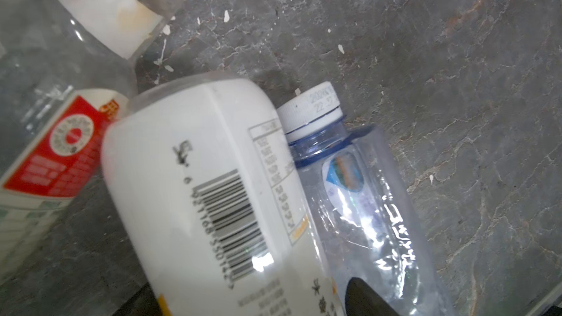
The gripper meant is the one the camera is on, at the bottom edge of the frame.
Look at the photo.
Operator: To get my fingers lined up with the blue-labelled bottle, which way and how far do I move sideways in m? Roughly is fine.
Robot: right: 0.05 m
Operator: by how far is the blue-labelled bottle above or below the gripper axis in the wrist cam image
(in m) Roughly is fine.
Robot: up: 0.03 m
